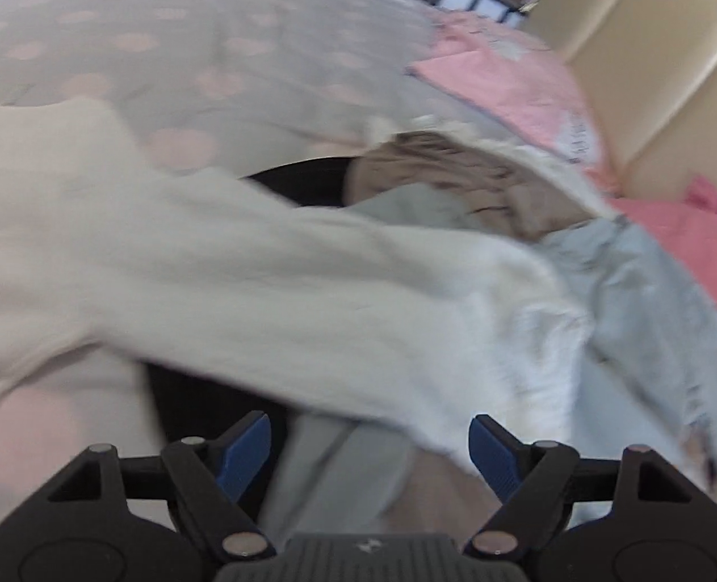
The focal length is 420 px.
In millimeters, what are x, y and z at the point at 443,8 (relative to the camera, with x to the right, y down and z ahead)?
(302, -1062, 1309)

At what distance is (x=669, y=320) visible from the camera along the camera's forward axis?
272 millimetres

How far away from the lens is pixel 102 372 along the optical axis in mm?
234

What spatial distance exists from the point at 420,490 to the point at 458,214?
20.8 cm

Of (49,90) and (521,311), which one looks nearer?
(521,311)

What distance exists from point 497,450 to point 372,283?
0.606 ft

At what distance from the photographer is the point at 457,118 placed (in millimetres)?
642

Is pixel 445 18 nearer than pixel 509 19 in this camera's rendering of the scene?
Yes

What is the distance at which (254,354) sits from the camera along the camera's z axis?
246 millimetres

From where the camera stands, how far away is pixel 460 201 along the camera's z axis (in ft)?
1.118

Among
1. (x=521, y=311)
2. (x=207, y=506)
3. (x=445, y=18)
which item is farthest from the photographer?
(x=445, y=18)

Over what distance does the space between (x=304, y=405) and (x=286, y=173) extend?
0.218 meters

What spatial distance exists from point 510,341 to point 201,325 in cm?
18.9

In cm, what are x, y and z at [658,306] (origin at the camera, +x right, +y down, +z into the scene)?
(23.9, 0.8, 27.8)

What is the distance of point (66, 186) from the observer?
1.003 feet

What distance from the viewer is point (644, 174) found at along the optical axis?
666mm

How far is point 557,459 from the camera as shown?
8.1 cm

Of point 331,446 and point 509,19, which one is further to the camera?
point 509,19

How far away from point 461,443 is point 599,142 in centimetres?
78.4

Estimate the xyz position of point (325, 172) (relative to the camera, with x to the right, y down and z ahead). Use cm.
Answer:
(-3.0, -10.9, 37.9)

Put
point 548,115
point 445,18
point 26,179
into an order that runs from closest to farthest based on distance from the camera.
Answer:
1. point 26,179
2. point 548,115
3. point 445,18

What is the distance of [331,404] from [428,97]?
1.934ft

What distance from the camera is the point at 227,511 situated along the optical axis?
0.063 m
